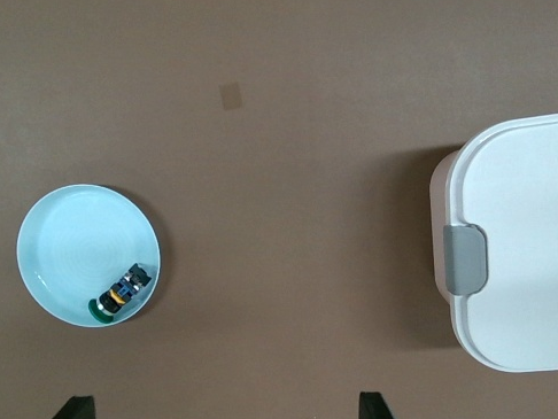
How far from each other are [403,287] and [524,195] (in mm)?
211

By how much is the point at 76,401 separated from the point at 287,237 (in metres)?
0.43

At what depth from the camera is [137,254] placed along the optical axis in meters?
0.56

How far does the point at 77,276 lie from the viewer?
56.5 centimetres

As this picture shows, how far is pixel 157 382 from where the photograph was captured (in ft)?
1.91

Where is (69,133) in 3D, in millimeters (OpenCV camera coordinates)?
(-262, -95, 548)

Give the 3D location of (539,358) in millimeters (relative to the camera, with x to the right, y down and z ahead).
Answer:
(241, 139, 415)

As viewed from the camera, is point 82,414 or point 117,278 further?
point 117,278

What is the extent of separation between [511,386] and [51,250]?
0.63 meters

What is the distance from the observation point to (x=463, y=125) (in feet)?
1.80

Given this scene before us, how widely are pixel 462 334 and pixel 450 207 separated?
0.12m

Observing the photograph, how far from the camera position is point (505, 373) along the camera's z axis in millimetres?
581

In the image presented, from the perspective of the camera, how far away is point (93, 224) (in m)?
0.56

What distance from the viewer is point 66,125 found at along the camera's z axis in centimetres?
54.7

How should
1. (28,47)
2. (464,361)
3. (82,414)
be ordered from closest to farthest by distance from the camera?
(82,414)
(28,47)
(464,361)

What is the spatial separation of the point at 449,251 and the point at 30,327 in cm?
53.2

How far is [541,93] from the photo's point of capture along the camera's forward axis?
544 mm

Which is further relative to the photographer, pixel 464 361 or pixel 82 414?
pixel 464 361

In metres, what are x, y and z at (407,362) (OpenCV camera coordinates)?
(0.167, 0.200, 0.579)

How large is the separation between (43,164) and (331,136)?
1.192 feet

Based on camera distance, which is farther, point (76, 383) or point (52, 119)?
point (76, 383)

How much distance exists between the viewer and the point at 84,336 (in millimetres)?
577

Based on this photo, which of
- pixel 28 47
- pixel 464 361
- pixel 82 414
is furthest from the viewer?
pixel 464 361
